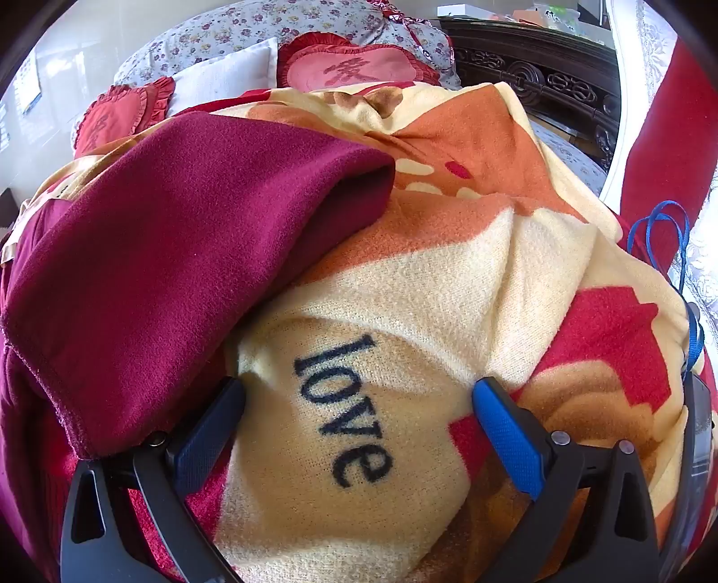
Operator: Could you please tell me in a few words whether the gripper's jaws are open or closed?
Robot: They are open.
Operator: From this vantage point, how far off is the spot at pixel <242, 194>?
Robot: 91 millimetres
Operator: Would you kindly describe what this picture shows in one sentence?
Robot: A two-fingered gripper is held over a bed covered with a colourful patterned blanket and a maroon cloth, with pillows and dark carved wooden furniture in the background.
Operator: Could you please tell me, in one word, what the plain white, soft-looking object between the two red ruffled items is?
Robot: Pillow
